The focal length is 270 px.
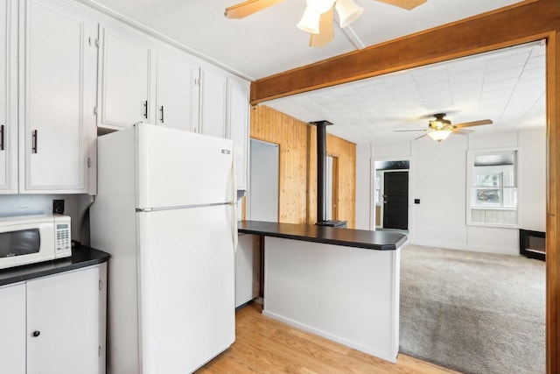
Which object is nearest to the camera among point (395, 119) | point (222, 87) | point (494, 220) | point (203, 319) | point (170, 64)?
point (203, 319)

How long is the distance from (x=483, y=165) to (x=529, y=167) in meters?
0.76

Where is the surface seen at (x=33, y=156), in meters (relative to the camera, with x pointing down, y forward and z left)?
(-0.19, 1.65, 1.50)

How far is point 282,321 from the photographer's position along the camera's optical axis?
8.79ft

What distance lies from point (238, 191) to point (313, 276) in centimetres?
122

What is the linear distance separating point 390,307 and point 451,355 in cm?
66

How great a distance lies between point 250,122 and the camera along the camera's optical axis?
11.8ft

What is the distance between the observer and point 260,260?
3131 mm

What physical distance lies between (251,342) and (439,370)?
146cm

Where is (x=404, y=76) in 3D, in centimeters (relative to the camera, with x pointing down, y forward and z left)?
(-118, 290, -134)

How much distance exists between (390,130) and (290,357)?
4680mm

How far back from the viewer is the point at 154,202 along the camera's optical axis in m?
1.64

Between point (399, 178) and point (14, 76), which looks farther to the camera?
point (399, 178)

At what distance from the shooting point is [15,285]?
140cm

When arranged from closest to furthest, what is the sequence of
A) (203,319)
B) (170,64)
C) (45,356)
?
(45,356)
(203,319)
(170,64)

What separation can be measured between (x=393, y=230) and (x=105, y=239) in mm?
8135

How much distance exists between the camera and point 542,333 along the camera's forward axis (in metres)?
2.46

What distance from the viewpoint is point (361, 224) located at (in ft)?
23.5

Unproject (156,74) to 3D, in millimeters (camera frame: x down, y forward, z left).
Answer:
(-931, 2234, 1021)

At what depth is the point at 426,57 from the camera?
2117 millimetres

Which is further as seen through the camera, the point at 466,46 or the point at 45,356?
the point at 466,46

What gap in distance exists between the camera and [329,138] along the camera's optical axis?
592 centimetres

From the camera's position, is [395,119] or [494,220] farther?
[494,220]
